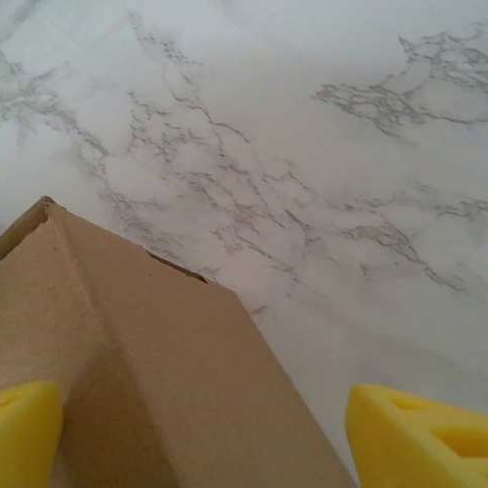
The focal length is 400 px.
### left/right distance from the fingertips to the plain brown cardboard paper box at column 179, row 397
0.6 cm left.

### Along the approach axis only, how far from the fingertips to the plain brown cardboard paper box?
~0.9 cm.

